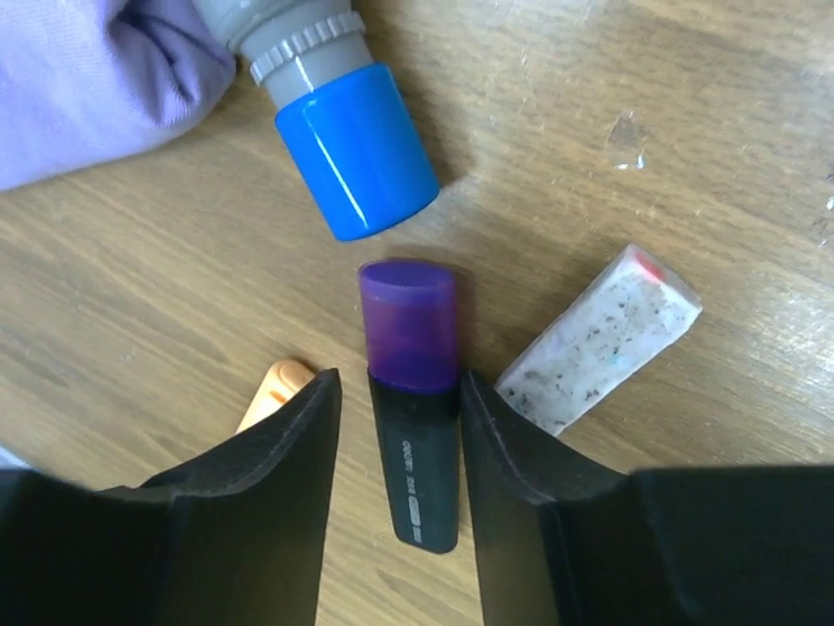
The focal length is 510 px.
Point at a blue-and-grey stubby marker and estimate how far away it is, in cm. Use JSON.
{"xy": [345, 127], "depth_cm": 10.2}
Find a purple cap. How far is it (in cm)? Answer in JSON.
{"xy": [409, 303], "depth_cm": 12.1}
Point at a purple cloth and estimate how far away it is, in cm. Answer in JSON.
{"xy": [106, 78], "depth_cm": 10.3}
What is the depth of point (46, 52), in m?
0.105
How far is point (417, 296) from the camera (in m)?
0.120
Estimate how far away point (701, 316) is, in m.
0.118
